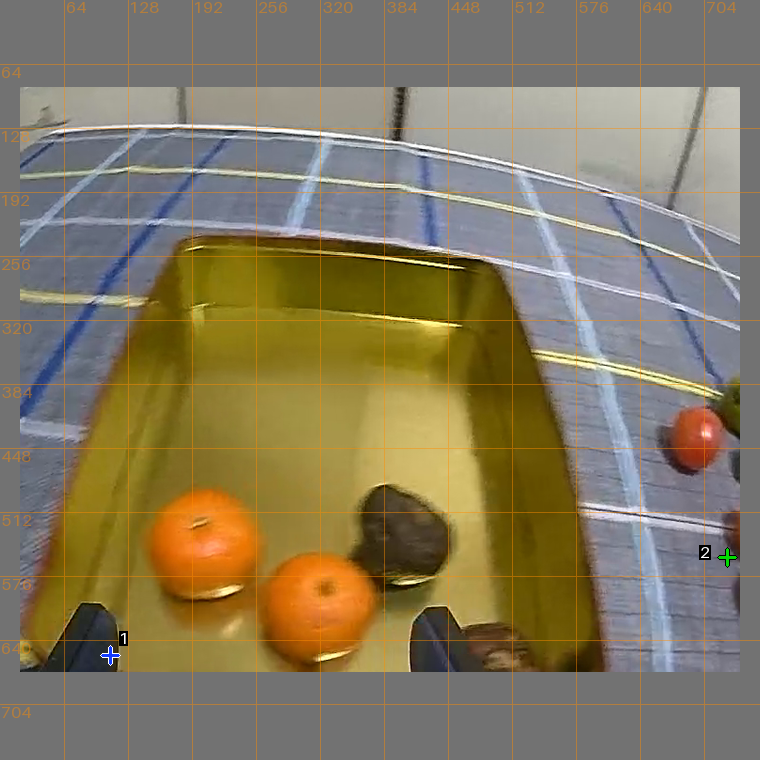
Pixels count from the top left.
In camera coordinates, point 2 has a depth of 24.9 centimeters.
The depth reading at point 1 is 9.3 centimeters.
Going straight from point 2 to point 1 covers 28.4 centimeters.
